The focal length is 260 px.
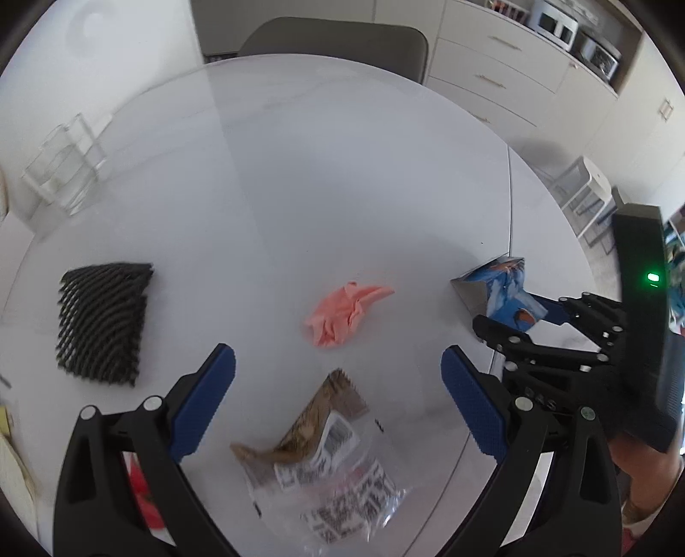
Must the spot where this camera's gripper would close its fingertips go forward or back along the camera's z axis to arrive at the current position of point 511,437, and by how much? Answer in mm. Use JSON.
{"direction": "back", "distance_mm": 75}

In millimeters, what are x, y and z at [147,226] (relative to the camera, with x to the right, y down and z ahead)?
(-202, -56, 224)

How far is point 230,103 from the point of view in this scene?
31.6 cm

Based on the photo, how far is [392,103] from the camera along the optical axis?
321mm

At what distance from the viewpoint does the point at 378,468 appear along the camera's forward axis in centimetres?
11.7

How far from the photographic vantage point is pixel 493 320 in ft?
0.55

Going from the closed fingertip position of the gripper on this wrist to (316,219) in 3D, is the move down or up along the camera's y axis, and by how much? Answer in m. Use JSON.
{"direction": "up", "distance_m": 0.088}

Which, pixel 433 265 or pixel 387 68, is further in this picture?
pixel 387 68

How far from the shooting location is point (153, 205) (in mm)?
235

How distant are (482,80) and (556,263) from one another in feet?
5.29

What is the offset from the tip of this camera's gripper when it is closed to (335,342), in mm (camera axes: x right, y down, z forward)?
(-1, 8, 45)

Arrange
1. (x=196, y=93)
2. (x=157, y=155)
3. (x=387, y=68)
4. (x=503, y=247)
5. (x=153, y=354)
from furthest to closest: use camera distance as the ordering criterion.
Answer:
(x=387, y=68) > (x=196, y=93) > (x=157, y=155) > (x=503, y=247) > (x=153, y=354)

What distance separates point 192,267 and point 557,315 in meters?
0.31

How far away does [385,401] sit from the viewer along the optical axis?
0.17 metres

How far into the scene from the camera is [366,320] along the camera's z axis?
195 millimetres

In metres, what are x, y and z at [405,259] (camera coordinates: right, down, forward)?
(0.058, -0.017, 0.216)

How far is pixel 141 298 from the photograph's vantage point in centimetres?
17.4

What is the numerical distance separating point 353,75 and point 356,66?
55 mm

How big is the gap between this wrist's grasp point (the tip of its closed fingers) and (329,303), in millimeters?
62

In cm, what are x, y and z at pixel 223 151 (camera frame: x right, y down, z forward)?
(-13.6, -15.3, 26.7)

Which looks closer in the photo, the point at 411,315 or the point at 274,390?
the point at 274,390

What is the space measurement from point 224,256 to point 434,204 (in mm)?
204

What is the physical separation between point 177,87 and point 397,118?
46.3 cm

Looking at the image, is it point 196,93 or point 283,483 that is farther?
point 196,93

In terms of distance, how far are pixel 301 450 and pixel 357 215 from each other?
0.19 metres

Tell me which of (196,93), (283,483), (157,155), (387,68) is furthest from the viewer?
(387,68)

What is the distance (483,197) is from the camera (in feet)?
0.83
